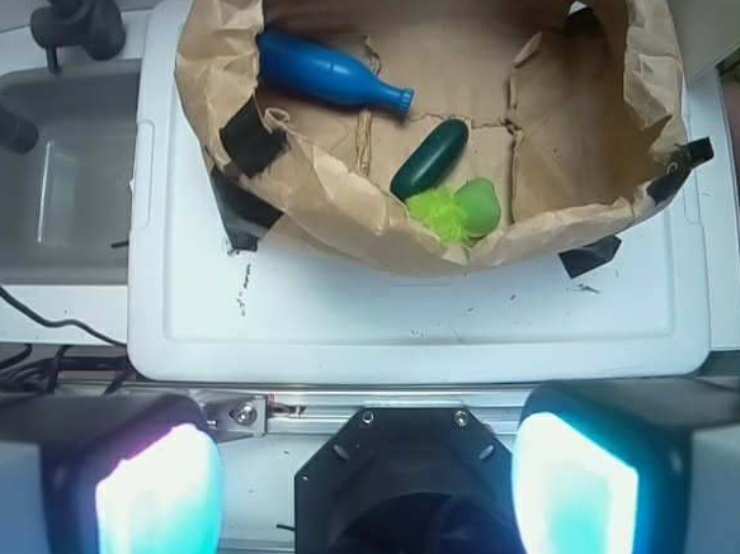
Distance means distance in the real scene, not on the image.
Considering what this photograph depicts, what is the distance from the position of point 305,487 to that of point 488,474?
4.38 inches

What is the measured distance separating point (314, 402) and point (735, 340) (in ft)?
1.004

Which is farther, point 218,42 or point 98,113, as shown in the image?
point 98,113

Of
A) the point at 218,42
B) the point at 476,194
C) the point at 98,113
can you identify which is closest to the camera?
the point at 218,42

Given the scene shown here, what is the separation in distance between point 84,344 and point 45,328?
3.4 cm

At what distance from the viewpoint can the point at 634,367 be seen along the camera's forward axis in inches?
11.28

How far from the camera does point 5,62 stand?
12.26 inches

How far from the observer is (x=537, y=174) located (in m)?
0.292

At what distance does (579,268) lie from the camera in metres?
0.290

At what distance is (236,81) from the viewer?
0.185m

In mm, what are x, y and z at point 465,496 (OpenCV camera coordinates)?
(47, 107, 203)

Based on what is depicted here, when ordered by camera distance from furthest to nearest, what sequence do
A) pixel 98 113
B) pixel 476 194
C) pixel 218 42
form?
pixel 98 113 → pixel 476 194 → pixel 218 42

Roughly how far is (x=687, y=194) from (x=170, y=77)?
392 millimetres

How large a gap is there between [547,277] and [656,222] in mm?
92

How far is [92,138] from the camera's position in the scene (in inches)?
13.05

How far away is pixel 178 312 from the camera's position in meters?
0.285

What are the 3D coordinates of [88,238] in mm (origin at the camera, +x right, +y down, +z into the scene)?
(-235, -32, 330)

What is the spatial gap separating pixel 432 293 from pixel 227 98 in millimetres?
176

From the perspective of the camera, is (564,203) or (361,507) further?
(564,203)

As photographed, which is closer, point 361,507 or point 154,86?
point 361,507

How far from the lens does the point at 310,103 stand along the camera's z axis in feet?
0.975

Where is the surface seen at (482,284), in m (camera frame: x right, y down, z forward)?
(0.077, 0.005, 0.290)

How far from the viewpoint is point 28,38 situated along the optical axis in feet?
1.025
